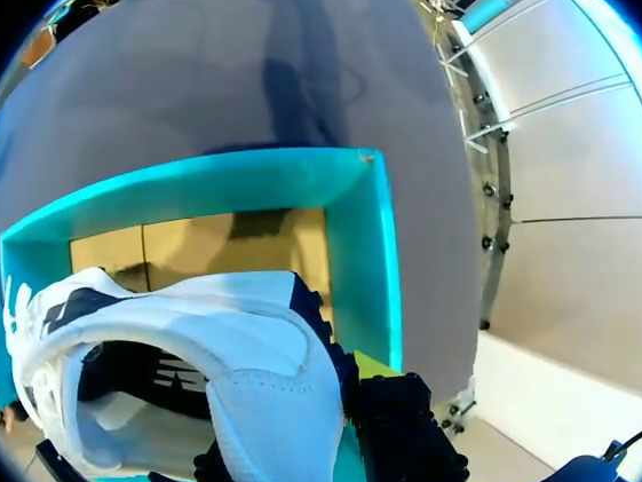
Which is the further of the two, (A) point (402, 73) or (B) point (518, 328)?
(B) point (518, 328)

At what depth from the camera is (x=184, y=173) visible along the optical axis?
0.372 ft

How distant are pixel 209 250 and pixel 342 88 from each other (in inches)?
10.24

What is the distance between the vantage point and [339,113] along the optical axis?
0.275 metres

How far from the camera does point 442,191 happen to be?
301 millimetres

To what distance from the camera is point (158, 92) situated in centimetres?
22.9

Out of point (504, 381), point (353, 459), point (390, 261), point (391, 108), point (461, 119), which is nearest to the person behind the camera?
point (390, 261)

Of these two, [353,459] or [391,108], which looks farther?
[391,108]

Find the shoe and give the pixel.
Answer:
[198, 346]

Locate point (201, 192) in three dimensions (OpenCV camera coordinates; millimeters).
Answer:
(-85, -36, 157)

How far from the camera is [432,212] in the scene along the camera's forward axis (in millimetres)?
296

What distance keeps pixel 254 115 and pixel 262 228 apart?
13.9cm

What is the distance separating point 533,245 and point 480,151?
2.263 feet

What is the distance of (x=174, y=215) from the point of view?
214 millimetres

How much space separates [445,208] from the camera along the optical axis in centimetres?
30.1

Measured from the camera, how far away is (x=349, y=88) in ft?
0.916

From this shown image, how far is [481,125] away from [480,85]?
37.0 cm

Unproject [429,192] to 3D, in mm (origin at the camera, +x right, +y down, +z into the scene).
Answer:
(144, -66, 296)
